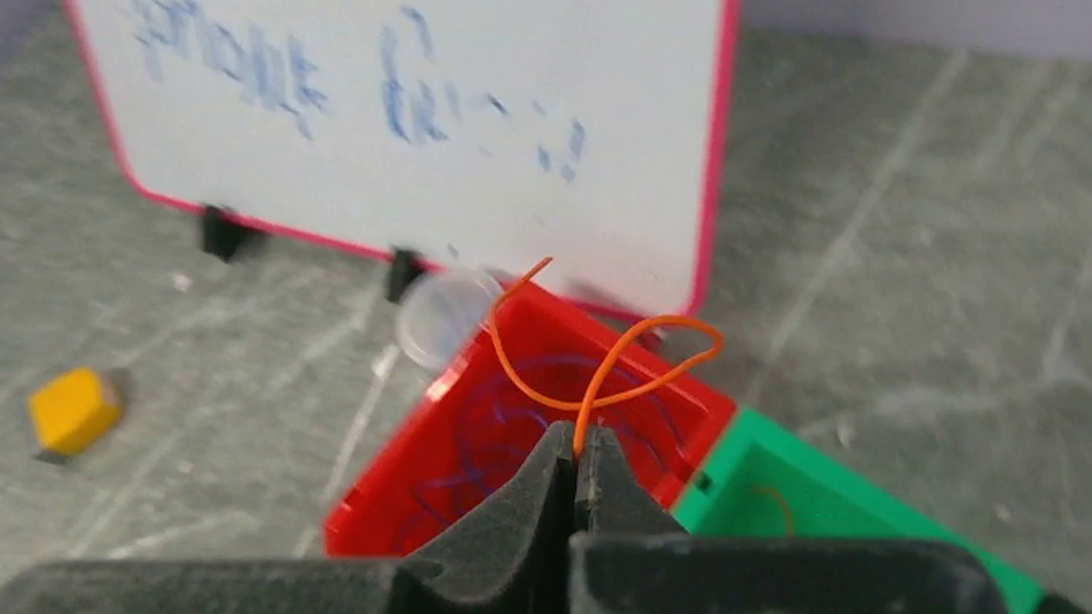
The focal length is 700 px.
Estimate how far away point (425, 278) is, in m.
0.401
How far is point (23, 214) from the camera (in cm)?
53.7
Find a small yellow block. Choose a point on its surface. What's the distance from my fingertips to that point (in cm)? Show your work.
Where the fingertips would meet: at (584, 443), depth ≈ 14.9 cm
Small yellow block: at (78, 403), depth ≈ 42.8 cm
Forward = object depth - fingertip depth = 42.8 - 14.9 = 27.9 cm
Right of the fingertips ≈ -32.3 cm
Down from the fingertips ≈ 1.1 cm
Distance = √(forward² + right² + down²) = √(27.9² + (-32.3)² + 1.1²) = 42.7 cm
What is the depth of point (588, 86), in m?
0.307
